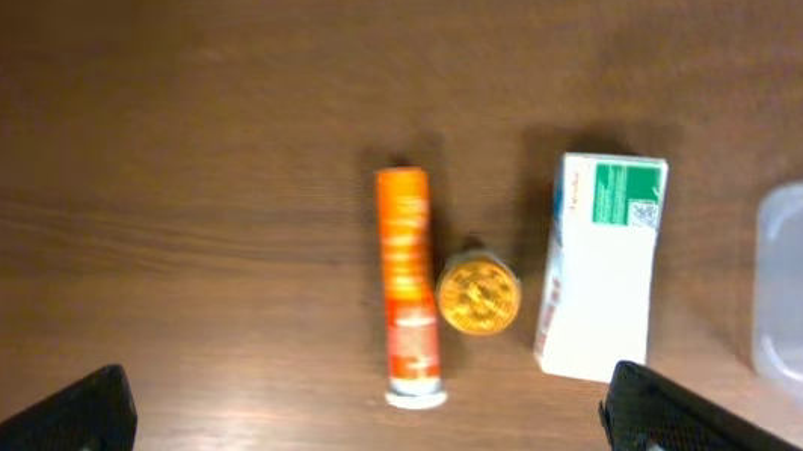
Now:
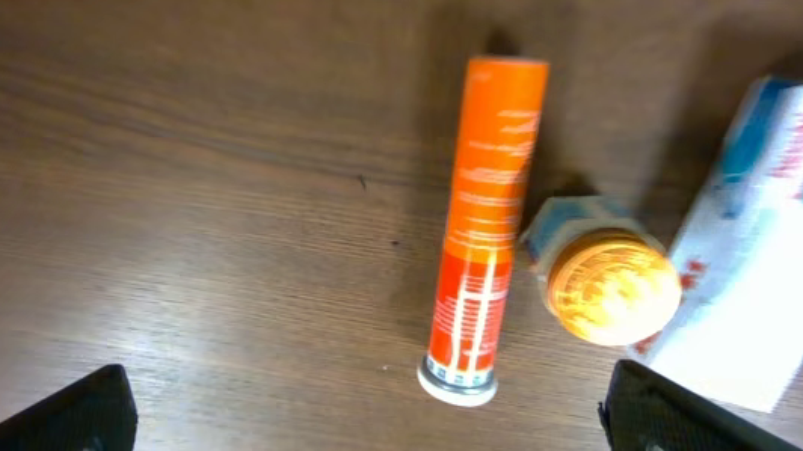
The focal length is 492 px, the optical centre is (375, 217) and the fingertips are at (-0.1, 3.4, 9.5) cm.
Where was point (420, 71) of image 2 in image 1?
[357, 188]
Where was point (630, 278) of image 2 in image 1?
[483, 284]
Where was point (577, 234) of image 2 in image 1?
[455, 266]
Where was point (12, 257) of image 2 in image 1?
[117, 351]
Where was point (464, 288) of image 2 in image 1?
[399, 319]
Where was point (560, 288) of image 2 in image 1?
[447, 300]
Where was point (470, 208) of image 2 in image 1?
[392, 264]
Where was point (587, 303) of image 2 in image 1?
[462, 306]
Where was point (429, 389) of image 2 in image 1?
[396, 403]
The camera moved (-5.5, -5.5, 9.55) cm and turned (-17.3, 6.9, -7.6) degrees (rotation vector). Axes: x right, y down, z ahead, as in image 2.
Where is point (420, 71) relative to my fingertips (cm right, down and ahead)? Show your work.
Match in image 1: (357, 188)
Lens distortion: small
With the camera's turn undone = (357, 188) rotated by (17.3, -6.9, 7.6) degrees = (308, 24)
Shift in x = 308 - 420 = -112 px
Pixels from centre = 308 - 375 = -67 px
Depth = (focal length * move right - pixels from centre * move ahead) / shift = (492 * (-5.5) - (-67) * 9.55) / (-112) = (-2706 - (-639.85)) / (-112) = -2066.15 / (-112) = 18.4 cm
Right of the camera = (x - centre x) * depth / focal length = (420 - 375) * 18.4 / 492 = 1.7 cm
Down from the camera = (y - centre y) * depth / focal length = (71 - 217) * 18.4 / 492 = -5.5 cm
Offset = (right, down, depth) - fingertips = (1.7, -5.5, 18.4) - (-0.1, 3.4, 9.5) = (1.8, -8.9, 8.9) cm
Between the fingers? no
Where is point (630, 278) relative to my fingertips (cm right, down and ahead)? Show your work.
Match in image 1: (483, 284)
Lens distortion: small
With the camera's turn undone = (483, 284) rotated by (17.3, -6.9, 7.6) degrees = (422, 144)
Shift in x = 422 - 630 = -208 px
Pixels from centre = 422 - 375 = 47 px
Depth = (focal length * move right - pixels from centre * move ahead) / shift = (492 * (-5.5) - 47 * 9.55) / (-208) = (-2706 - 448.85) / (-208) = -3154.85 / (-208) = 15.2 cm
Right of the camera = (x - centre x) * depth / focal length = (630 - 375) * 15.2 / 492 = 7.9 cm
Down from the camera = (y - centre y) * depth / focal length = (278 - 217) * 15.2 / 492 = 1.9 cm
Offset = (right, down, depth) - fingertips = (7.9, 1.9, 15.2) - (-0.1, 3.4, 9.5) = (8.0, -1.5, 5.7) cm
Between the fingers? no
